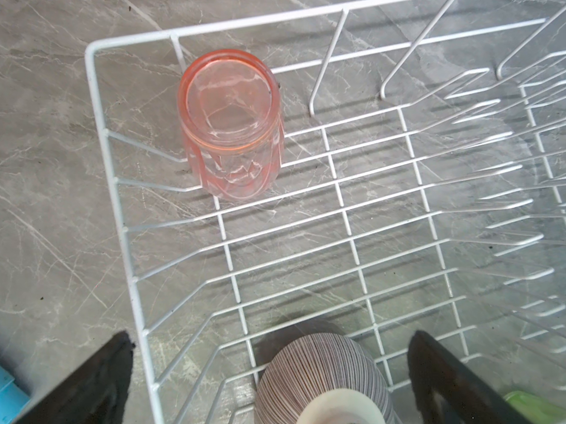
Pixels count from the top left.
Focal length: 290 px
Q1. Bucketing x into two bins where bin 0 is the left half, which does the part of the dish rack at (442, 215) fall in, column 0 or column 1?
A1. Column 1

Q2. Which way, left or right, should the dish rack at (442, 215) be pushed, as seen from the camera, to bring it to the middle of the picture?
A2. Left

